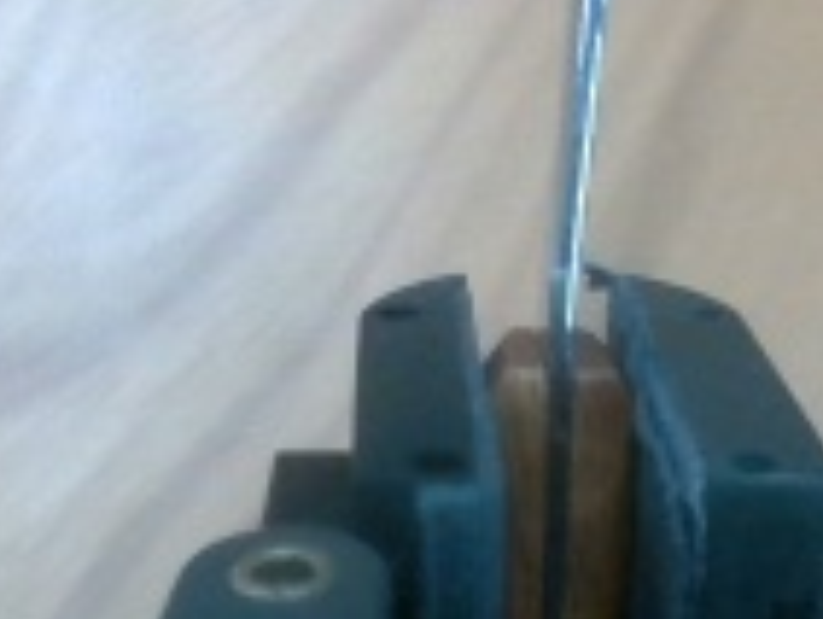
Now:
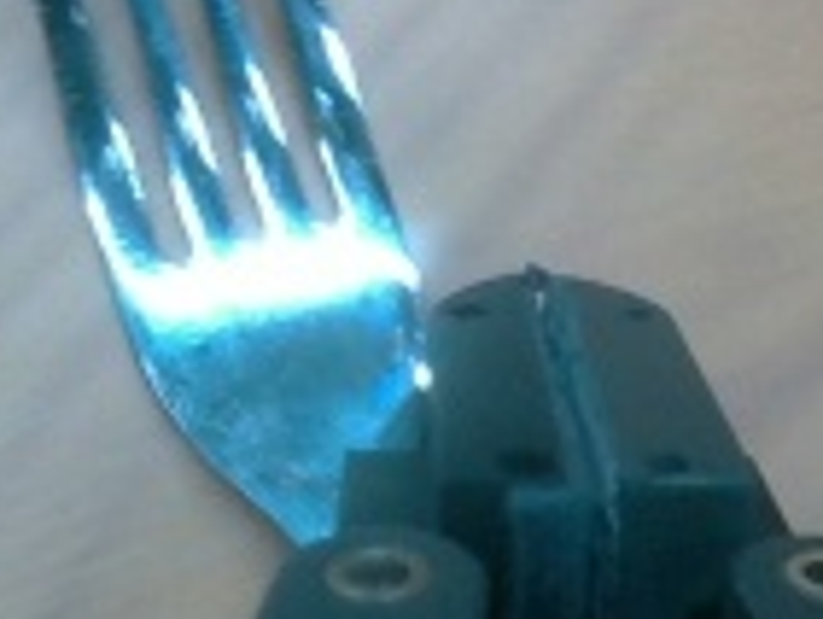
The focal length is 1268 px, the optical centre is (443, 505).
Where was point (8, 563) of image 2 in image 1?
out of view
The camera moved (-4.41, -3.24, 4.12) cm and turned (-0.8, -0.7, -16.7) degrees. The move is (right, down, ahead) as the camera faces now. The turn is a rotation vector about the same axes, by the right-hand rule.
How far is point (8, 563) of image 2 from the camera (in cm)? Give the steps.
In image 1: out of view, so can't triangulate
Depth by eye ≈ 9.8 cm
